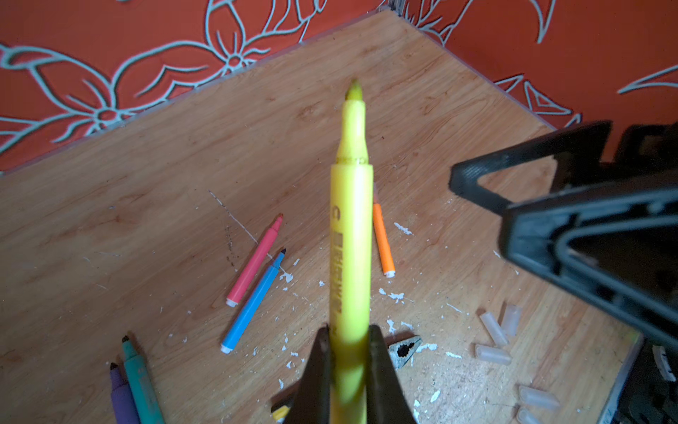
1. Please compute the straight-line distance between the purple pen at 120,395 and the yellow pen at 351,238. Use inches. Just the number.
12.8
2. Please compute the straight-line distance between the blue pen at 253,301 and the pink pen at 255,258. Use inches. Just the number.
1.9
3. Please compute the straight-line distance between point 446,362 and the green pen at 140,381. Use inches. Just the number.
13.2
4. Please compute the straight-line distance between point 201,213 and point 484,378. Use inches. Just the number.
16.4
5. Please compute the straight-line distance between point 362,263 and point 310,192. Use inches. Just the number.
11.6
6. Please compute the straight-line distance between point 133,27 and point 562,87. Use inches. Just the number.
30.4
